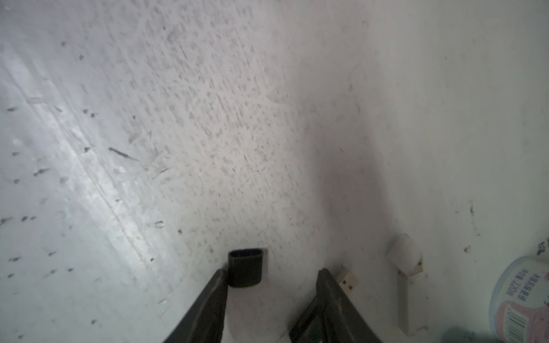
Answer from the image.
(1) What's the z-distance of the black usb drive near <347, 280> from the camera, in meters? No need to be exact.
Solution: 0.11
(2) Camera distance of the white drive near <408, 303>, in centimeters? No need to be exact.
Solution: 13
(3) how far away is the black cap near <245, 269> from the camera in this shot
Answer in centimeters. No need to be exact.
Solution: 9
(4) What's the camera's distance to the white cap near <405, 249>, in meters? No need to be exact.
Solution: 0.13
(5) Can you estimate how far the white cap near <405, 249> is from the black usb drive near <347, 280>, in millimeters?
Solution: 45
